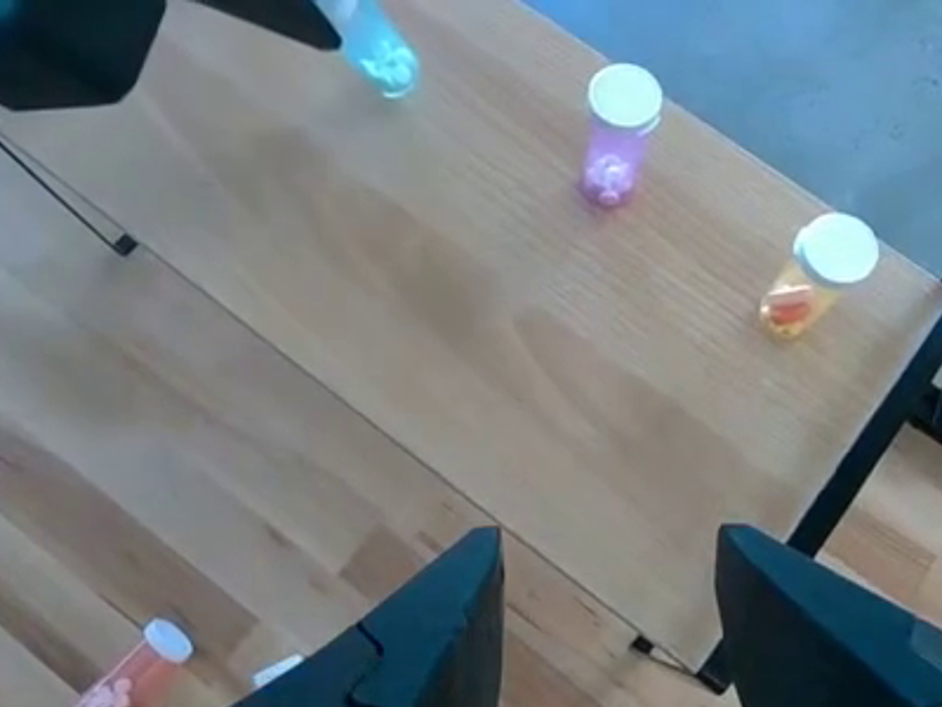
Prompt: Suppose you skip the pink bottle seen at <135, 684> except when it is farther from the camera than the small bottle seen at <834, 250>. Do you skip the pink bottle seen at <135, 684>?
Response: No.

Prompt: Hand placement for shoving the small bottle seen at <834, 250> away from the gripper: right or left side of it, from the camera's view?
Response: Left.

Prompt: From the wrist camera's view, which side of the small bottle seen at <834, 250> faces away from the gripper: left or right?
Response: Right.

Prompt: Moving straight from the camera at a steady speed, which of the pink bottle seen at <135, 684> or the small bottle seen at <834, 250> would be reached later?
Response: The pink bottle.

